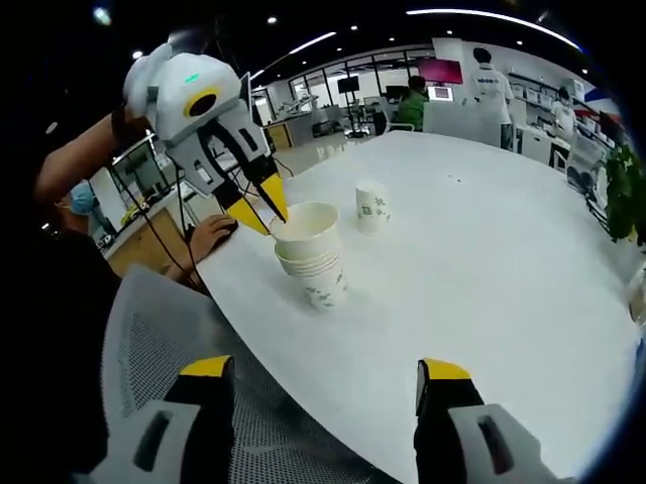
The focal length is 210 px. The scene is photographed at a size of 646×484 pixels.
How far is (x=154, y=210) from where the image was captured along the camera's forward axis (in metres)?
1.301

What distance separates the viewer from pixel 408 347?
0.215m

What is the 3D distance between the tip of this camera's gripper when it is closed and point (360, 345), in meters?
0.119

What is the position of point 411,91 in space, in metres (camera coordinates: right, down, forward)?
(0.880, -1.687, 1.507)

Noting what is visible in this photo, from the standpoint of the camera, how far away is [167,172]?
399.6 cm

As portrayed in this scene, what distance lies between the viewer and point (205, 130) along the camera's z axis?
152 millimetres

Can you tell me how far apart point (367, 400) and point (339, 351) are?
0.230ft

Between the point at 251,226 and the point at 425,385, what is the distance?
0.193m

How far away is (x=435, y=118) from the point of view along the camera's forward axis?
0.820 m

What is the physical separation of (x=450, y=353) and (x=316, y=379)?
0.157 meters

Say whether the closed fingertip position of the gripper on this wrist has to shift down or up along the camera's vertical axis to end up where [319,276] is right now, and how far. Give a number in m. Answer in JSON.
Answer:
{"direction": "up", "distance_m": 0.035}

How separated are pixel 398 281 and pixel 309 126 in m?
5.132

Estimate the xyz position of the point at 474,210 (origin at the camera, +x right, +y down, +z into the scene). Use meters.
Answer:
(0.323, -0.102, 0.362)

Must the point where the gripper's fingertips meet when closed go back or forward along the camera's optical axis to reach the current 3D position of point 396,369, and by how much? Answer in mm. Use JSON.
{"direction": "forward", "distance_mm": 72}

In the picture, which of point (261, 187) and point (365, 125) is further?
point (365, 125)

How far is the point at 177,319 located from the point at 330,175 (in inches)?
22.75

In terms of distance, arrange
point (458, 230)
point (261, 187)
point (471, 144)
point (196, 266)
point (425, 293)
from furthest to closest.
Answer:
point (471, 144) > point (196, 266) > point (458, 230) > point (425, 293) > point (261, 187)

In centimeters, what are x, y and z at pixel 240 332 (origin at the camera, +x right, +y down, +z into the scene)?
(-12.3, 11.0, 28.2)

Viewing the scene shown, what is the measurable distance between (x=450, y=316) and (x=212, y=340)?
338mm

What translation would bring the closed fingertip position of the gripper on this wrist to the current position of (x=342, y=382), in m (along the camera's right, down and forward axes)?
(0.009, 0.082, 0.076)

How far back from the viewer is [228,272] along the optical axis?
1.290 ft

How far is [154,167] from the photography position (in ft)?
12.355

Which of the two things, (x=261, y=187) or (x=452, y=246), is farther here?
(x=452, y=246)

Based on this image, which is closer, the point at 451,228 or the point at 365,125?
the point at 451,228

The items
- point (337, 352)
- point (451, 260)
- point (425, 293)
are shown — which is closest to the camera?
point (337, 352)

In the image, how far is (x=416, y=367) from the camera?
0.194 metres

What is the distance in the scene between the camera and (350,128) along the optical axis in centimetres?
421.3
